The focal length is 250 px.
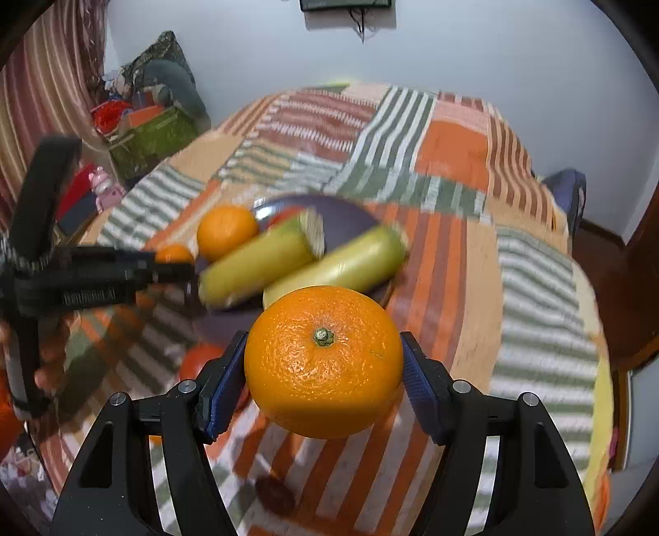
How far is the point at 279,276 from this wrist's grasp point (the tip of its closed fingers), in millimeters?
69

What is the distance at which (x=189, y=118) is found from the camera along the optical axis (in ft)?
3.969

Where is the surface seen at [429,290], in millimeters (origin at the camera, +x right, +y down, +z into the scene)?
(86, 13, 191)

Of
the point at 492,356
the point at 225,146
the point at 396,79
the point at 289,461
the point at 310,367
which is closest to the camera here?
the point at 310,367

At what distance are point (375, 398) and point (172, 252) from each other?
0.614 feet

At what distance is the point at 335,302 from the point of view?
0.329ft

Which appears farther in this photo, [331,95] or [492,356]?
[331,95]

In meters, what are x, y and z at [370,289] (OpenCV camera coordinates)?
(0.035, 0.011, 0.179)

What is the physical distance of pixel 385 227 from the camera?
0.182m

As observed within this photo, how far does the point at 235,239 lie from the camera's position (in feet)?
0.709

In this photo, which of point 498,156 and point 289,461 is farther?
point 498,156

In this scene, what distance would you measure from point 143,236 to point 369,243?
0.318 metres

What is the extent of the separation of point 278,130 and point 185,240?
0.256 meters

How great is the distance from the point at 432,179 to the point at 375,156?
0.321ft

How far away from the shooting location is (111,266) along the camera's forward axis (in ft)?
0.396

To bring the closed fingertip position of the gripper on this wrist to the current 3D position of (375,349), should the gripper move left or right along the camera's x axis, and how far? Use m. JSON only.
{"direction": "right", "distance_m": 0.019}

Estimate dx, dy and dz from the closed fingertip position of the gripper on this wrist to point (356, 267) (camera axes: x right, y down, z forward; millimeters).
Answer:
(22, -41, 42)

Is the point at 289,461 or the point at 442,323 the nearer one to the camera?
the point at 289,461

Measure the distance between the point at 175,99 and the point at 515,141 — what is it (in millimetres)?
1617

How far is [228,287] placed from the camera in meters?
0.186

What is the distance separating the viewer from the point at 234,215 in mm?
222

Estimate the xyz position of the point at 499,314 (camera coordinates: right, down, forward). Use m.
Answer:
(0.139, 0.032, 0.163)

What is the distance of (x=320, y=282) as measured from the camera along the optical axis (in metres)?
0.173

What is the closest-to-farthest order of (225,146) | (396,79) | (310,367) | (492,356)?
(310,367) → (492,356) → (225,146) → (396,79)

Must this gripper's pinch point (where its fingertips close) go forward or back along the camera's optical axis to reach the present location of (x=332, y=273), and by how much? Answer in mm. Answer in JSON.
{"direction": "forward", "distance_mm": 44}

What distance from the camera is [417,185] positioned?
0.328 metres

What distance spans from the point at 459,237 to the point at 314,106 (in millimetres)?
366
